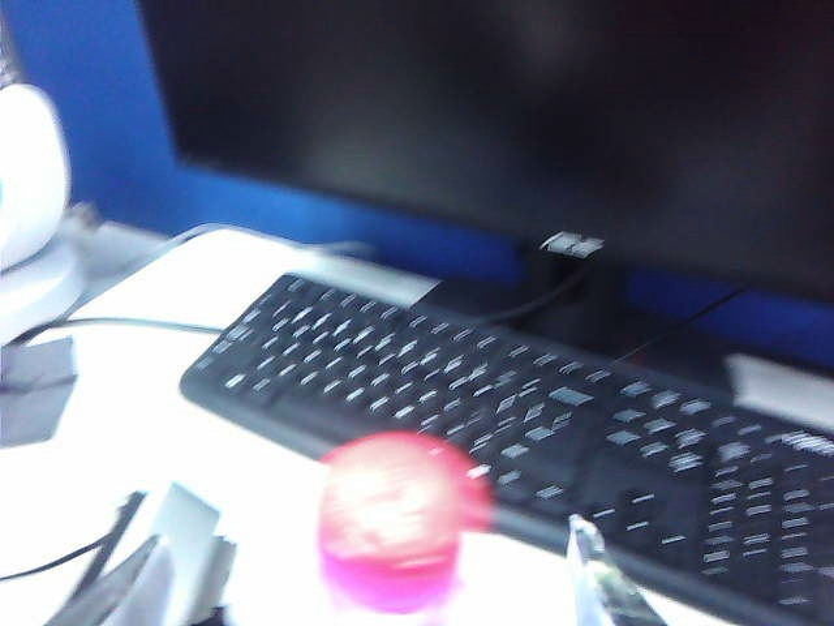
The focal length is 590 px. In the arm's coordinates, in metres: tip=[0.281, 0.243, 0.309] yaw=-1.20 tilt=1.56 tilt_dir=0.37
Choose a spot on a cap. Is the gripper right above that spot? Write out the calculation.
Cap: pixel (392, 522)
Going straight down, the gripper lands at: (372, 589)
Gap right in the image ≈ 0.004 m
Gap up in the image ≈ 0.009 m
Image right, in the arm's axes = (cos(yaw), sin(yaw)) = (cos(-1.20), sin(-1.20)) = (0.362, -0.932)
Image up, in the arm's axes = (-sin(yaw), cos(yaw)) = (0.932, 0.362)
Move = gap right × image right + gap up × image up = 0.004 × (0.362, -0.932) + 0.009 × (0.932, 0.362) = (0.010, 0.000) m
Target = tip + move = (0.281, 0.243) + (0.010, 0.000) = (0.291, 0.243) m
Length of the move = √(0.010² + 0.000²) = 0.010 m
Lined up (within 0.02 m)? 0.010 < 0.02, so yes
